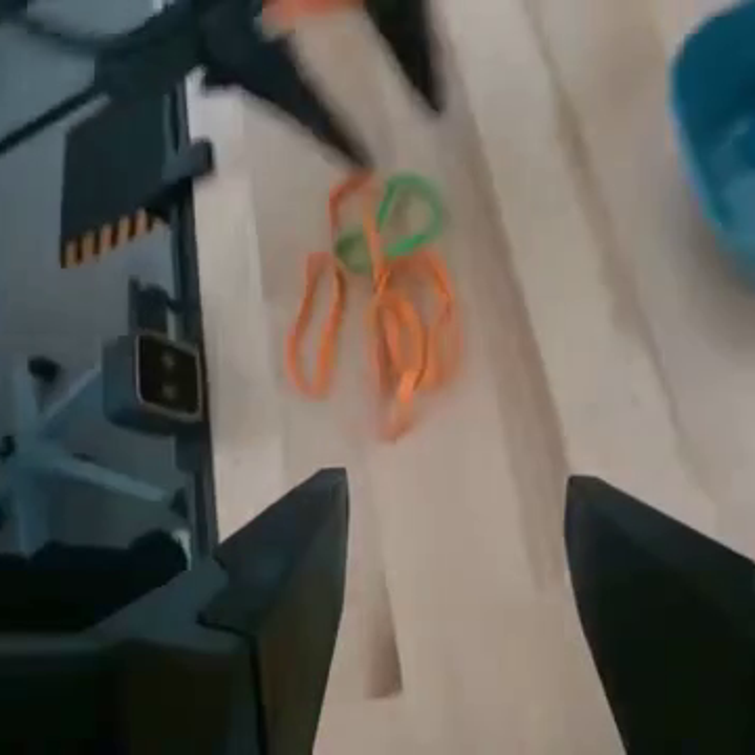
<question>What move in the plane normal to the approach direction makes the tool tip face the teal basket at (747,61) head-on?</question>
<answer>0.125 m right and 0.080 m up</answer>
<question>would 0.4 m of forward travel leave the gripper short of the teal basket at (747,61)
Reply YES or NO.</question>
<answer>NO</answer>
